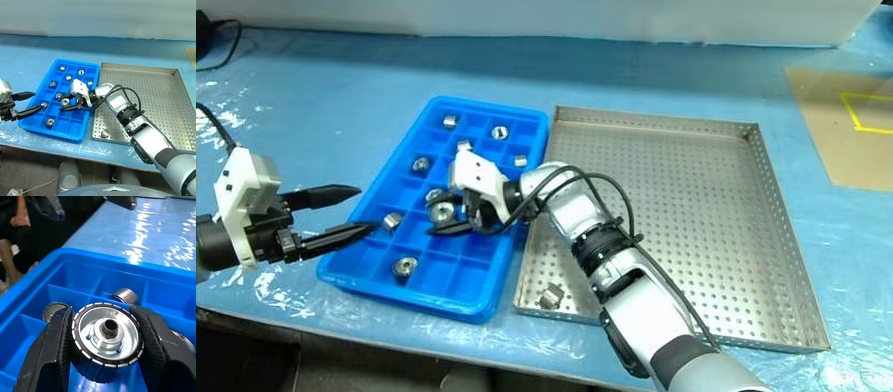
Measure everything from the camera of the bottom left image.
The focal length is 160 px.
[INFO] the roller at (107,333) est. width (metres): 0.03
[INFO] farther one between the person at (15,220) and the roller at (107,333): person
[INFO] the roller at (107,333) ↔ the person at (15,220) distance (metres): 1.01
